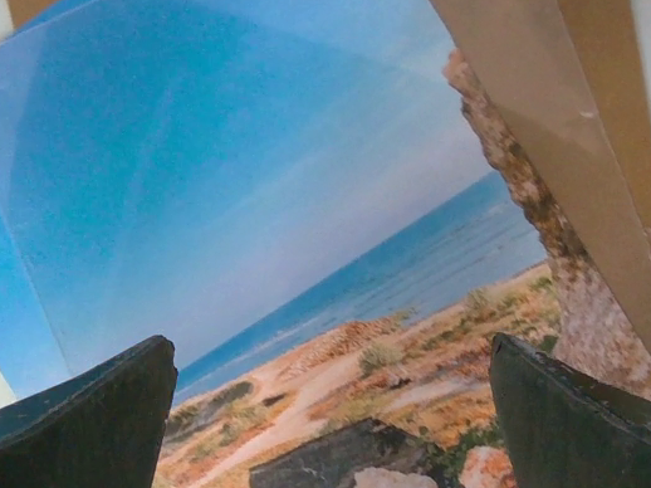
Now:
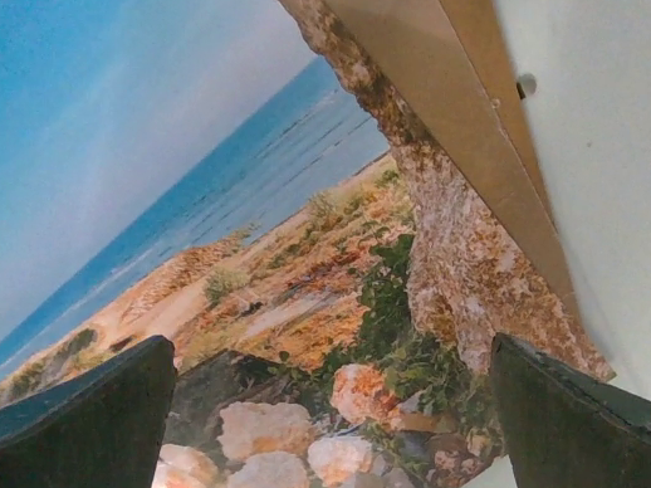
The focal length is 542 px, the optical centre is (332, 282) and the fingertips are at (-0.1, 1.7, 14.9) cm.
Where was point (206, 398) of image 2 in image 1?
[344, 459]
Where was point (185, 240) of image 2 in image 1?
[349, 314]
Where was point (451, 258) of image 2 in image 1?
[589, 362]
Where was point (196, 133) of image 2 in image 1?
[375, 222]
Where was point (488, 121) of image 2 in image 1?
[639, 246]
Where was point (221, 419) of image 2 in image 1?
[355, 481]
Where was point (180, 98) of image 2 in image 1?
[366, 190]
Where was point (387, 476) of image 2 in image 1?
out of view
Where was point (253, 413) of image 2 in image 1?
[385, 479]
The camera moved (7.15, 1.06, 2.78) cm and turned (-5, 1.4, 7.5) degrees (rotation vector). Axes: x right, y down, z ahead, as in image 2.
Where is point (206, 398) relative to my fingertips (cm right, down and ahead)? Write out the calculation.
In image 1: (344, 459)
Lens distortion: small
Corrected for the turn = (344, 459) rotated by (5, -1.4, -7.5) degrees = (350, 406)
Disparity in x = 350 − 206 = 144 px
Pixels from centre = 350 − 332 = 18 px
Depth = (focal length × move right − pixels from centre × move ahead) / disparity = (542 × 7.15 − 18 × 2.78) / 144 = (3875.3 − 50.04) / 144 = 3825.26 / 144 = 26.6 cm
Right of the camera = (x − centre x) × depth / focal length = (206 − 332) × 26.6 / 542 = -6.2 cm
Down from the camera = (y − centre y) × depth / focal length = (398 − 282) × 26.6 / 542 = 5.7 cm
From the fingertips = (right, down, depth) − fingertips = (-6.2, 5.7, 26.6) − (-0.1, 1.7, 14.9) = (-6.1, 4.0, 11.7) cm
Between the fingers? no
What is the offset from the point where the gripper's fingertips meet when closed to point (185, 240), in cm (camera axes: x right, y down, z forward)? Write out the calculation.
In image 1: (349, 314)
Lens distortion: small
Corrected for the turn = (349, 314) rotated by (5, -1.4, -7.5) degrees = (337, 265)
Disparity in x = 337 − 185 = 152 px
Pixels from centre = 337 − 332 = 5 px
Depth = (focal length × move right − pixels from centre × move ahead) / disparity = (542 × 7.15 − 5 × 2.78) / 152 = (3875.3 − 13.9) / 152 = 3861.4 / 152 = 25.4 cm
Right of the camera = (x − centre x) × depth / focal length = (185 − 332) × 25.4 / 542 = -6.9 cm
Down from the camera = (y − centre y) × depth / focal length = (240 − 282) × 25.4 / 542 = -2.0 cm
From the fingertips = (right, down, depth) − fingertips = (-6.9, -2.0, 25.4) − (-0.1, 1.7, 14.9) = (-6.8, -3.7, 10.5) cm
Between the fingers? no
